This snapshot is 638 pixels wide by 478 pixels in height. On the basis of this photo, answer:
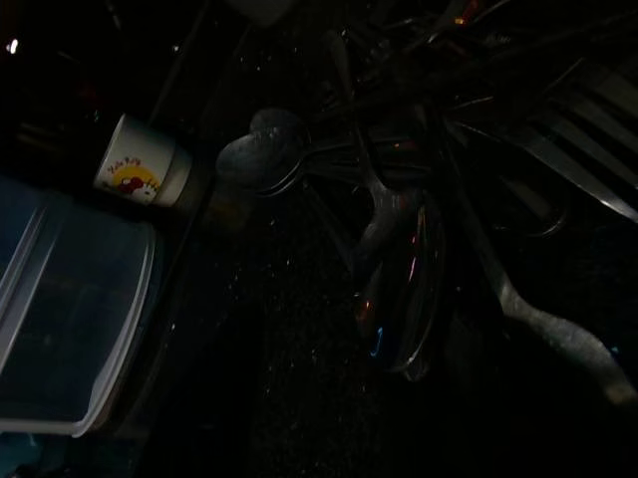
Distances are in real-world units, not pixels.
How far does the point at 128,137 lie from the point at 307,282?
12.23 inches

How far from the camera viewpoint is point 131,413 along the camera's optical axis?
34.6 centimetres

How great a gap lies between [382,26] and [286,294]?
0.14 meters

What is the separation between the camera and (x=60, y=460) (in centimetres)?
45.2

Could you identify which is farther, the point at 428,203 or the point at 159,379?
the point at 159,379

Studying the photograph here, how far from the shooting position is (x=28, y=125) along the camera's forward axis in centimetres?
45.4

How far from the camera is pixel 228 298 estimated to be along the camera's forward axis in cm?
25.1

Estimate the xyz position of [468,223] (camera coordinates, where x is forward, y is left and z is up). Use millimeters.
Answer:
(102, -37, 3)

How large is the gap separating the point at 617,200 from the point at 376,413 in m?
0.09

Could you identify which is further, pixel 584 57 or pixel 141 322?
pixel 141 322

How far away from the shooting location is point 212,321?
0.860 feet

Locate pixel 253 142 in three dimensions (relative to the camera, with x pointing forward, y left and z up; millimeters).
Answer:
(230, 38, 54)

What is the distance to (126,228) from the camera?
42.8cm

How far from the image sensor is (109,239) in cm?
40.3

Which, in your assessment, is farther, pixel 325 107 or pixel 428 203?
pixel 325 107

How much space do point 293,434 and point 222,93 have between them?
0.36m

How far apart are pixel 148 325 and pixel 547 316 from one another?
0.36m

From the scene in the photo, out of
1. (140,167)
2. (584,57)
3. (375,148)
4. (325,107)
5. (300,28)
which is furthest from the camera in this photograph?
(140,167)

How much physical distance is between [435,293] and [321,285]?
80mm

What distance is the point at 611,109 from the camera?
0.09 m

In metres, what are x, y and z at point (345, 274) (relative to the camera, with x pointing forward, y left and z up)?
(0.165, -0.010, -0.015)

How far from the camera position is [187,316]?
0.30 metres

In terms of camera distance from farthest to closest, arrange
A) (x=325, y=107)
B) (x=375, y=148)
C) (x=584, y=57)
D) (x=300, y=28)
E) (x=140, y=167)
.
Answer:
(x=140, y=167), (x=300, y=28), (x=325, y=107), (x=375, y=148), (x=584, y=57)
